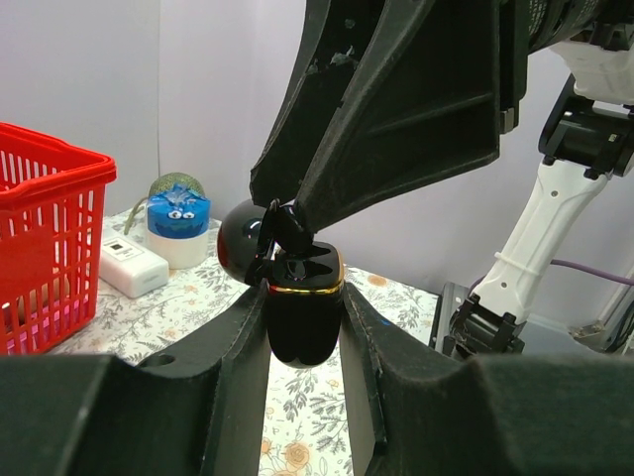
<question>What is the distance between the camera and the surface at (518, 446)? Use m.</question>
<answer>0.030 meters</answer>
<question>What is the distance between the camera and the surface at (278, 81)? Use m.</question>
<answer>0.789 meters</answer>
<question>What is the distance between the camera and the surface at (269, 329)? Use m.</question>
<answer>0.112 meters</answer>
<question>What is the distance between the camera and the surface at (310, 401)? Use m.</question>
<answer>0.499 meters</answer>
